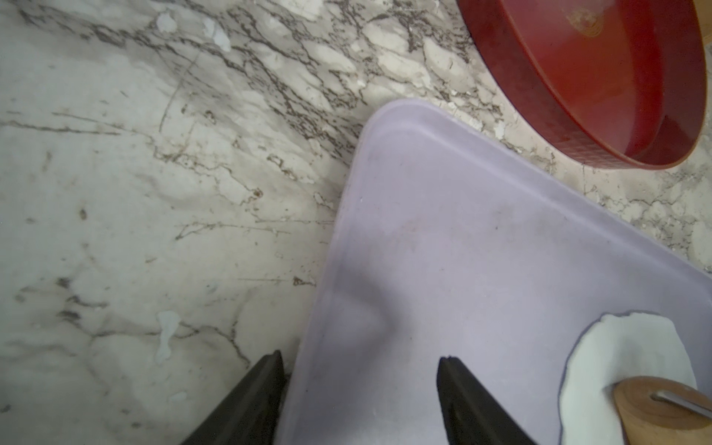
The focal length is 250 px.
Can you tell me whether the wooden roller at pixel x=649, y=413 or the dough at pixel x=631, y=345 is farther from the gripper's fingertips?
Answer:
the dough
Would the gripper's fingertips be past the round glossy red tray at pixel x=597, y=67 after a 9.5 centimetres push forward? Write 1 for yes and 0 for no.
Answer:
0
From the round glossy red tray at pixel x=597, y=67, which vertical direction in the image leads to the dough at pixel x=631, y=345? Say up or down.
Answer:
down
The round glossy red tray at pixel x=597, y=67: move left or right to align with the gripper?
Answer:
left
